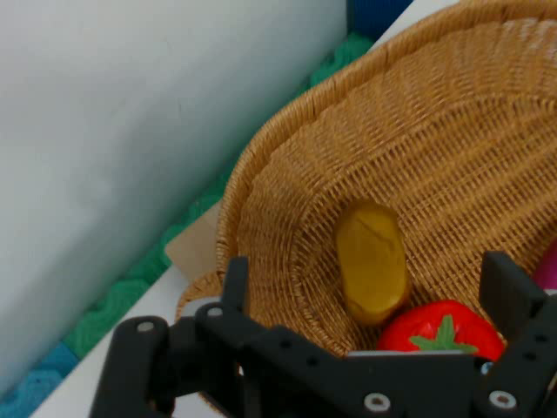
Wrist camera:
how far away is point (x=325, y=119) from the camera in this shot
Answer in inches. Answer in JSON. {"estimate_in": 16.4}
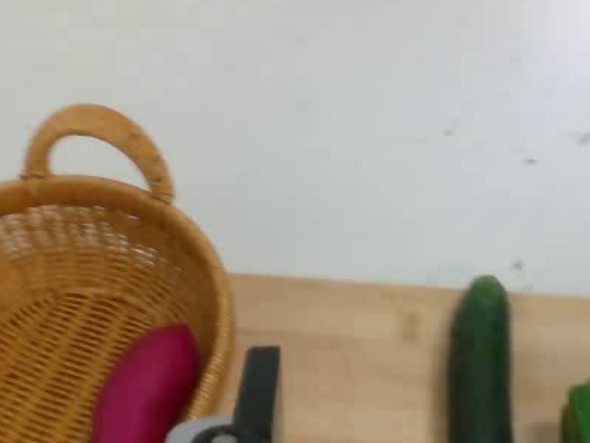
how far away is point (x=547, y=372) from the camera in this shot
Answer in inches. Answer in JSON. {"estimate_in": 21.6}
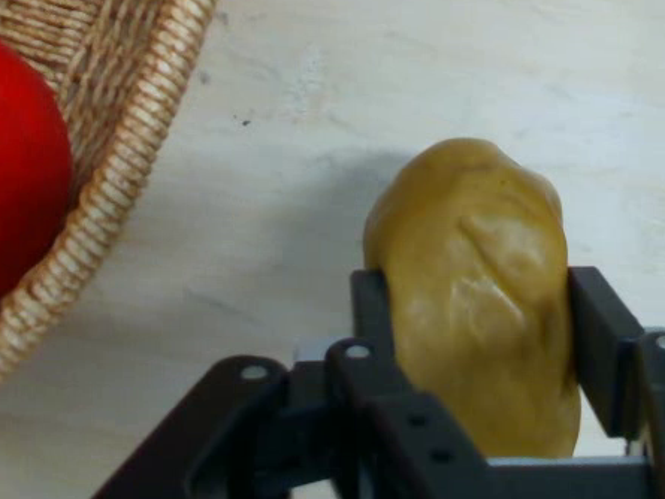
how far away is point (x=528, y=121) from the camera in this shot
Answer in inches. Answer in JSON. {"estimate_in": 10.3}
